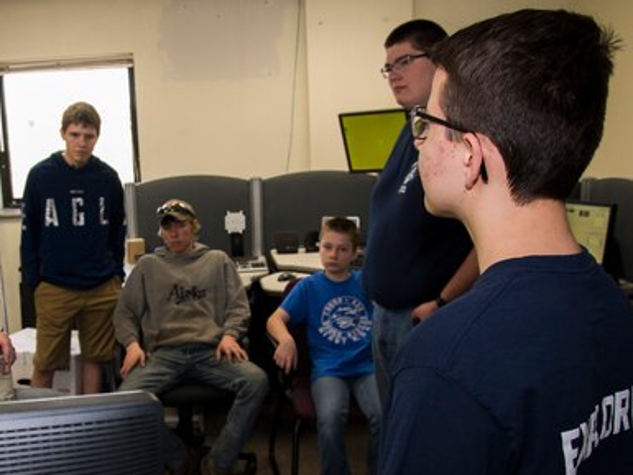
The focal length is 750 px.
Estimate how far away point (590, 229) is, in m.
3.19
